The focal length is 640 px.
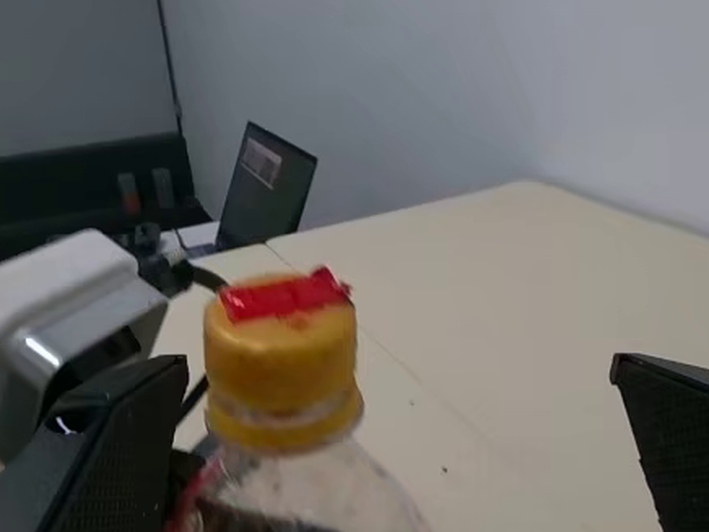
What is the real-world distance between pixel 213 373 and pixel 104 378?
2.7 cm

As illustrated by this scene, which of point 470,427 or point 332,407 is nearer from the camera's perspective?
point 332,407

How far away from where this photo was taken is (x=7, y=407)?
4.93 inches

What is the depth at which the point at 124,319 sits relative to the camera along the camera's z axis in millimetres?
137

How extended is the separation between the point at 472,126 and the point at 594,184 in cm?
21.2

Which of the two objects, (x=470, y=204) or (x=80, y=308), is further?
(x=470, y=204)

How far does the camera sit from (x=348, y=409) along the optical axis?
0.114m

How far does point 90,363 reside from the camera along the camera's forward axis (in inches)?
5.04

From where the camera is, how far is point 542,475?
36.6cm

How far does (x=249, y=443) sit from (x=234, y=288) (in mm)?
28

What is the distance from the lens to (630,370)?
0.329ft

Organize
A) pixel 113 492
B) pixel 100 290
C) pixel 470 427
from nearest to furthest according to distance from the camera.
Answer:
pixel 113 492 < pixel 100 290 < pixel 470 427

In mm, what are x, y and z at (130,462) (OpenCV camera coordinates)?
(-28, 24, 76)

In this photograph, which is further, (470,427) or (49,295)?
(470,427)

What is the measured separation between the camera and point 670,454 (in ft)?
0.287

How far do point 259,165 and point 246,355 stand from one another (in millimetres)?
915

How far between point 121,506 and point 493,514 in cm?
30.5

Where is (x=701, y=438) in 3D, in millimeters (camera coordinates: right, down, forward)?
(44, 22, 80)

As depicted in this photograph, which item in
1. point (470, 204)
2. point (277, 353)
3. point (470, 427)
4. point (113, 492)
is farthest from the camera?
point (470, 204)

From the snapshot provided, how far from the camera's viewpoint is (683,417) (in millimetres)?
84

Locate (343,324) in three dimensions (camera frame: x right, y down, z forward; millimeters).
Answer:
(-2, 10, 111)

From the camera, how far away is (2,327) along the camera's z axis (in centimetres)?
12.2

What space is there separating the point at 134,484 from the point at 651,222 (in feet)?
2.368
